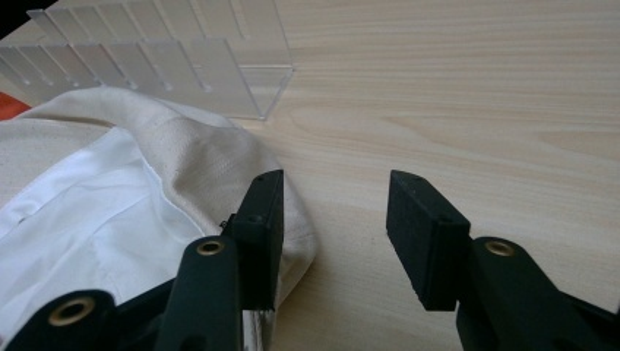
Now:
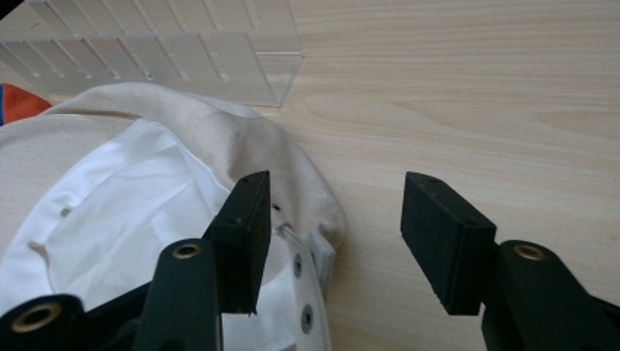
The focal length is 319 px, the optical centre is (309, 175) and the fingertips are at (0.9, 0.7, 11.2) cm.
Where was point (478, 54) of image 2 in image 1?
[478, 70]
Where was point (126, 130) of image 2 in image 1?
[101, 138]
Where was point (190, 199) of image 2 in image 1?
[143, 213]
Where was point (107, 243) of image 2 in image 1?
[51, 258]
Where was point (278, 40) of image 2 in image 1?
[268, 52]
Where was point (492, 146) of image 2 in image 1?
[489, 167]
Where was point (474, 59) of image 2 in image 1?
[473, 74]
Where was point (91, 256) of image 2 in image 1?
[31, 272]
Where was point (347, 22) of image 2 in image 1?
[342, 37]
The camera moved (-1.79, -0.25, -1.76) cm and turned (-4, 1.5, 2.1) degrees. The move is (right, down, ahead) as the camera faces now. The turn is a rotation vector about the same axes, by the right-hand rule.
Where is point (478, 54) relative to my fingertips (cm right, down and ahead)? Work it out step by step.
Same point in image 1: (478, 70)
Lens distortion: small
Corrected for the turn = (478, 70) rotated by (4, -1.5, -2.1) degrees = (467, 40)
Parallax in y = 40 - 54 = -14 px
Pixels from centre = 40 - 175 = -135 px
Depth = (focal length * move down - pixels from centre * move ahead) / parallax = (319 * (-0.25) - (-135) * (-1.76)) / (-14) = (-79.75 - 237.6) / (-14) = -317.35 / (-14) = 22.7 cm
Right of the camera ≈ 12.2 cm
Down from the camera ≈ -8.7 cm
Offset = (right, down, depth) - fingertips = (12.2, -8.7, 22.7) - (0.9, 0.7, 11.2) = (11.3, -9.4, 11.5) cm
Between the fingers? no
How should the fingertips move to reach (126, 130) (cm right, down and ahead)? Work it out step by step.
Same point in image 1: (101, 138)
Lens distortion: small
Corrected for the turn = (101, 138) rotated by (4, -1.5, -2.1) degrees = (85, 122)
Parallax in x = 85 - 126 = -41 px
Pixels from centre = 85 - 309 = -224 px
Depth = (focal length * move right - pixels from centre * move ahead) / parallax = (319 * (-1.79) - (-224) * (-1.76)) / (-41) = (-571.01 - 394.24) / (-41) = -965.25 / (-41) = 23.5 cm
Right of the camera = (x - centre x) * depth / focal length = (126 - 309) * 23.5 / 319 = -13.5 cm
Down from the camera = (y - centre y) * depth / focal length = (130 - 175) * 23.5 / 319 = -3.3 cm
Offset = (right, down, depth) - fingertips = (-13.5, -3.3, 23.5) - (0.9, 0.7, 11.2) = (-14.4, -4.0, 12.3) cm
Between the fingers? no
